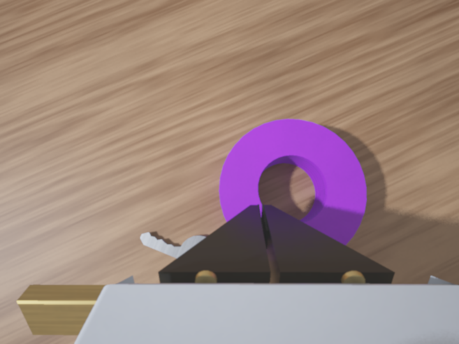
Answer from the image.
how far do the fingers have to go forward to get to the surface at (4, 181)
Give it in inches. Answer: 1.4 inches
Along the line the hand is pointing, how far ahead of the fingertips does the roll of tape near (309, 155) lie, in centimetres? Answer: 2.6 centimetres
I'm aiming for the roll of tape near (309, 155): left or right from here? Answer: right
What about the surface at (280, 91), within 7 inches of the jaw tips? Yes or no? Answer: yes
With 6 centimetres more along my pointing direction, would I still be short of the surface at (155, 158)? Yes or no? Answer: no
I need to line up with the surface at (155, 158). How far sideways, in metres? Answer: 0.053 metres left
